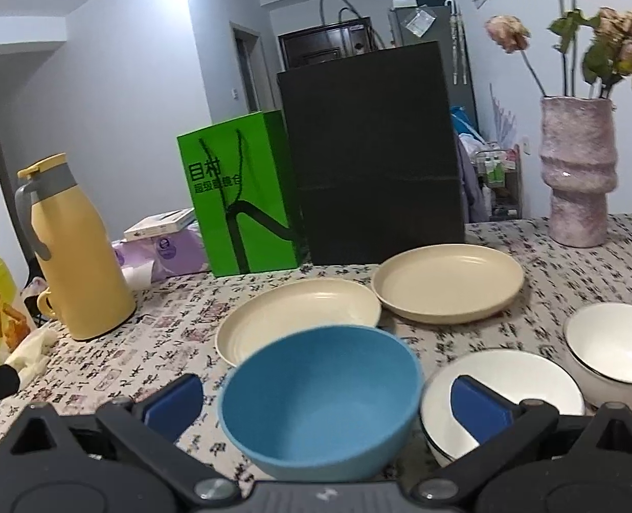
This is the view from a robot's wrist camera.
Operator: I need the actual distance from the spot at pixel [55, 191] to the spot at pixel [305, 318], not the on-screen one.
A: 46.1 cm
B: 74.1 cm
Robot: A: 46.1 cm
Operator: 100 cm — is the spot at pixel [55, 191] closer than that to the camera?
A: Yes
B: No
Robot: A: Yes
Operator: Please estimate how far the spot at pixel [349, 111] lies from the spot at pixel [254, 194].
A: 21.2 cm
B: 14.1 cm
Robot: A: 21.2 cm
